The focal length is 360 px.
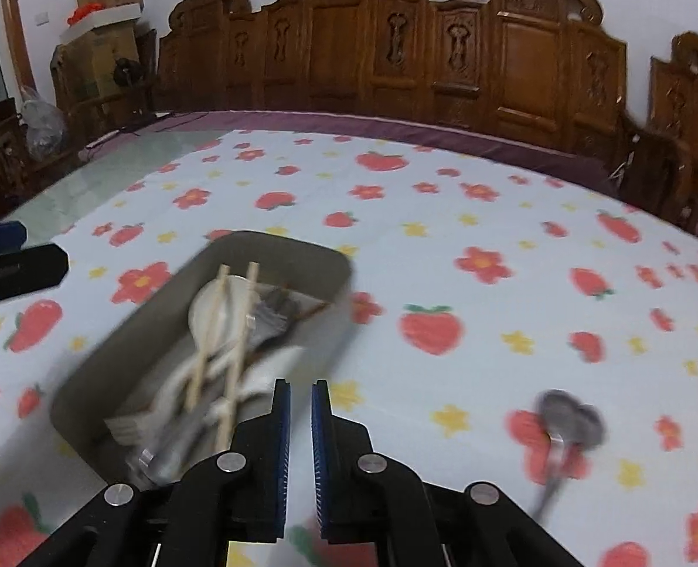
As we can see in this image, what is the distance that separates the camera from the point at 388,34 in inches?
41.71

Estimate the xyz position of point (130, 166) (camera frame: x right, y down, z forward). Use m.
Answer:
(-0.443, -0.252, 0.624)

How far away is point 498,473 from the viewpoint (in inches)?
7.16

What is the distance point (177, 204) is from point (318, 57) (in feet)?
3.528

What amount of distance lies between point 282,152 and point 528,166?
2.173 feet

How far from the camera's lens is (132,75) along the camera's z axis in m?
1.328

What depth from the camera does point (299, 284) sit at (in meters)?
0.293

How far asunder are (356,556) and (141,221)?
0.453 meters

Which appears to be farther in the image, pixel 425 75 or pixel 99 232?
pixel 425 75

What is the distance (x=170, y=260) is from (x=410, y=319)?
251 millimetres

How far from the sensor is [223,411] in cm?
20.1

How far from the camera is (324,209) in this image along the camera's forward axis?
0.419m

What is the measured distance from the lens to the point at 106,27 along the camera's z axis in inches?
46.72

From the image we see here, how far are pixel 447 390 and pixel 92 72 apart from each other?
6.654ft

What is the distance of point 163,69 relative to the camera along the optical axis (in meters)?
1.495

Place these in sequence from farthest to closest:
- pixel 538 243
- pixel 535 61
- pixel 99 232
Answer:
1. pixel 535 61
2. pixel 99 232
3. pixel 538 243

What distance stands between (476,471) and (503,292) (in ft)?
0.560

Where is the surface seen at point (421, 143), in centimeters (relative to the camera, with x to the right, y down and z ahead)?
(20.9, -38.9, 94.5)

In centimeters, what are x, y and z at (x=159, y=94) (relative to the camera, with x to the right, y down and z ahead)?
(-98.8, -105.3, 157.1)

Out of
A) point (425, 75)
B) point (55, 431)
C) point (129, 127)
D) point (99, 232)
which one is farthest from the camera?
point (129, 127)

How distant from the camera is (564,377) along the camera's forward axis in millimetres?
233

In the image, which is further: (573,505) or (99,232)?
(99,232)

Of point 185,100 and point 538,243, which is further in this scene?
point 185,100
